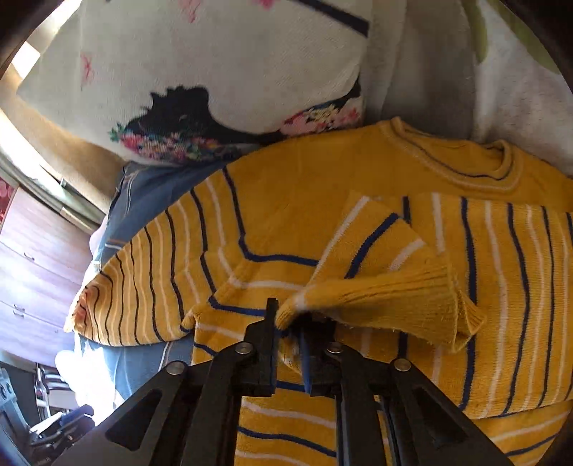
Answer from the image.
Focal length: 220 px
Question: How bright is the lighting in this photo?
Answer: Fairly dim

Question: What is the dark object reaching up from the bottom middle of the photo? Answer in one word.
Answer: Gripper

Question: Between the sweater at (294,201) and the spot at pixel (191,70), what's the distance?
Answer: 11.5 centimetres

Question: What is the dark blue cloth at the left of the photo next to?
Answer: It is next to the yellow striped garment.

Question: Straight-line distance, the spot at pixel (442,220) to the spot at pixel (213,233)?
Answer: 17.4 centimetres

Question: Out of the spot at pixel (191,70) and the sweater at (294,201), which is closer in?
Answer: the spot at pixel (191,70)

